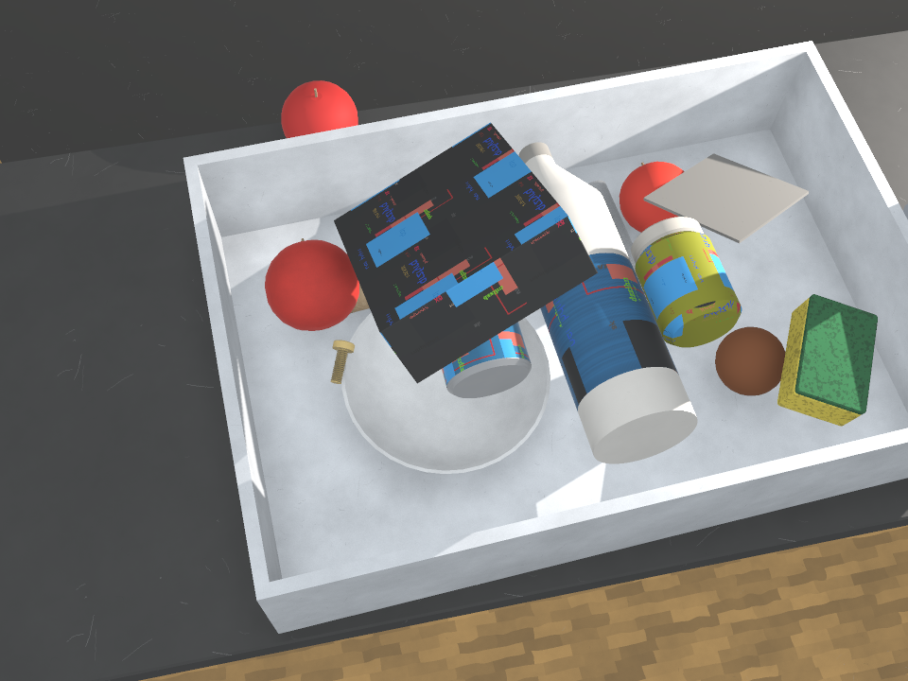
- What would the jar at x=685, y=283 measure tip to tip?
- My estimate is 0.107 m.
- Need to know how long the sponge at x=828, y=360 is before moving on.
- Roughly 0.103 m.
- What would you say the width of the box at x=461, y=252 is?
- Close to 0.157 m.
